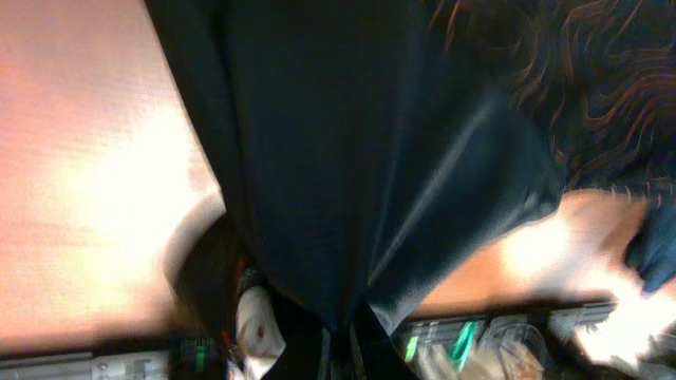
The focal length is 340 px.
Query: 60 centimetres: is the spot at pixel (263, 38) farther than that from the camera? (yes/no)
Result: no
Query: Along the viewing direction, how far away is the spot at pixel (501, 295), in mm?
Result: 523 millimetres.
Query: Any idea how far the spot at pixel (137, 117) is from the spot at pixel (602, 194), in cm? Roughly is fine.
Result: It comes to 55 centimetres.
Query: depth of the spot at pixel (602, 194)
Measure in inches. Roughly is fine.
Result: It's 18 inches away.
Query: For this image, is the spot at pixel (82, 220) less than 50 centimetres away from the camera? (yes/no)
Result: yes
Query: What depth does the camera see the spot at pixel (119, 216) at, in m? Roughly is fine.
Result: Looks like 0.29 metres.
